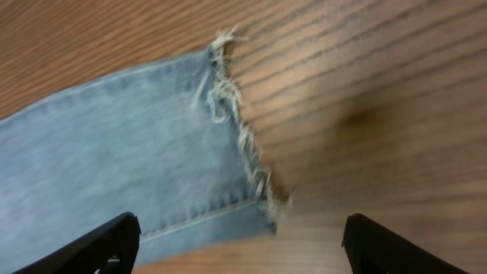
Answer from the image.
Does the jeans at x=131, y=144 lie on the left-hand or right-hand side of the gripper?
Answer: left
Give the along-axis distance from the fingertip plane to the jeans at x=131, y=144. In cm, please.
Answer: 9.7
